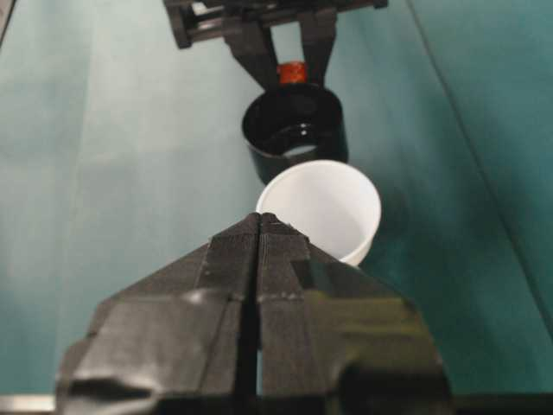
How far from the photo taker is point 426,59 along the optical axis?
50.3 centimetres

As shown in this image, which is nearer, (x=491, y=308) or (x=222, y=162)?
(x=491, y=308)

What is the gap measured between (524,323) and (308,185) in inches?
6.63

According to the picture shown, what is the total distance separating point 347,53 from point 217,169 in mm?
180

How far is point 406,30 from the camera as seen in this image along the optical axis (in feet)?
1.739

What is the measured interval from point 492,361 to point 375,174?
171 mm

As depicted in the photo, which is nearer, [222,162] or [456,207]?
[456,207]

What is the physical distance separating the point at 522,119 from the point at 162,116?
1.055ft

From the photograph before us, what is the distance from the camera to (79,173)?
490mm

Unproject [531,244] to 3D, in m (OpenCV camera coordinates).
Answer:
(0.172, 0.008, 0.379)

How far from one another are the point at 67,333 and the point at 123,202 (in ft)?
0.397

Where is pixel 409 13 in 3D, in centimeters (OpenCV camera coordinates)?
(12.4, -22.3, 54.5)

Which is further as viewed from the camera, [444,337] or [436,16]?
[436,16]

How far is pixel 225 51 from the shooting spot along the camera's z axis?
0.556 meters

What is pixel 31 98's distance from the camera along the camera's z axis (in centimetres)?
56.4

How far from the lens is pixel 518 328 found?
0.346 metres

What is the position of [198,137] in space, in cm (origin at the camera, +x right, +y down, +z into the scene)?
(-8.1, -8.7, 49.1)

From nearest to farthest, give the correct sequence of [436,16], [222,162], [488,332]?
[488,332] < [222,162] < [436,16]

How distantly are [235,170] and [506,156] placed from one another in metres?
0.221

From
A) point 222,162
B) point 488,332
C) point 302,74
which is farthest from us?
point 222,162

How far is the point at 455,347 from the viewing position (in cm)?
34.6

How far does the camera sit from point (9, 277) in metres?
0.435

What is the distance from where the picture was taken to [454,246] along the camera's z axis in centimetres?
38.7
